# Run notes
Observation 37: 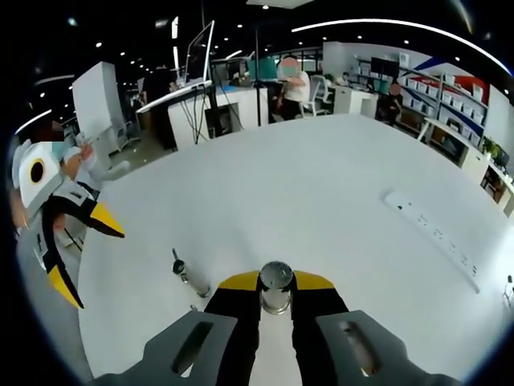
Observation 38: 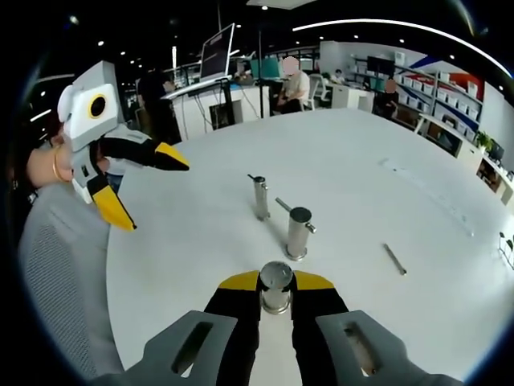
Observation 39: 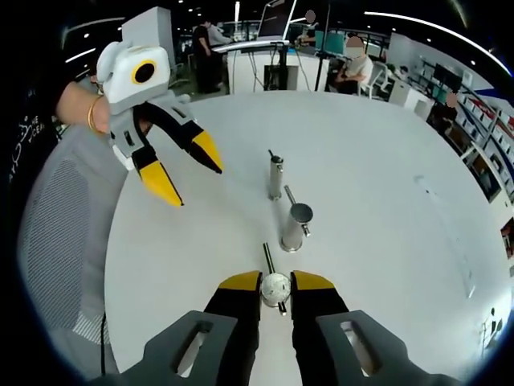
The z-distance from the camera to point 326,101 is 448 millimeters.
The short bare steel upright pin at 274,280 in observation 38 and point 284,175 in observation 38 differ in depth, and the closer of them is the short bare steel upright pin at 274,280 in observation 38.
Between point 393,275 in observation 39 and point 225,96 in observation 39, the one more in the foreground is point 393,275 in observation 39.
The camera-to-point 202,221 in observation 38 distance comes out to 228 millimeters.
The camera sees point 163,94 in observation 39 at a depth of 149 millimeters.
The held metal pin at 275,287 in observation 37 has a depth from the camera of 94 millimeters.
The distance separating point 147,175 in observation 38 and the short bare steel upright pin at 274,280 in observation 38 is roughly 397 millimeters.
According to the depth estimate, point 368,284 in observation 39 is 151 millimeters from the camera.
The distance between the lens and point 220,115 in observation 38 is 2220 millimeters.
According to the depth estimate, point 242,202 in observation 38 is 254 millimeters from the camera.
